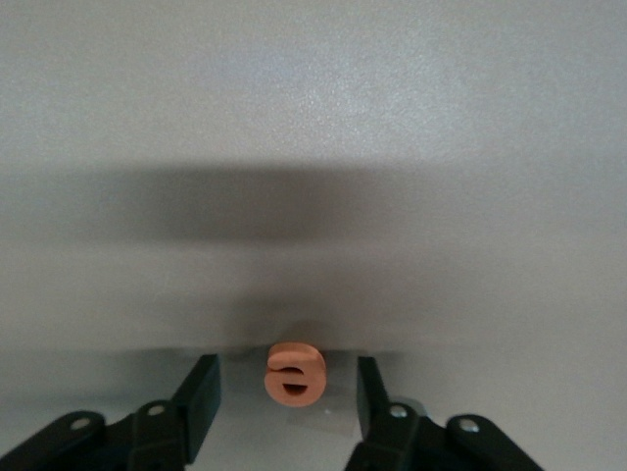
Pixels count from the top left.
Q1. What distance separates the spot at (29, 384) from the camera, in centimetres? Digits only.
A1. 16.4

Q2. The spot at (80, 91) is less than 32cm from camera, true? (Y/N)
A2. Y

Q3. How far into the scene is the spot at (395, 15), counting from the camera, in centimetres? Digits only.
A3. 13.1

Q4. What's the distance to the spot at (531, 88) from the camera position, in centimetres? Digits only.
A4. 13.6

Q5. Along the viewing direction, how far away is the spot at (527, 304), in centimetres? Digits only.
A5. 15.3

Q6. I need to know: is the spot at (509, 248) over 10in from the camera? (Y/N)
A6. N

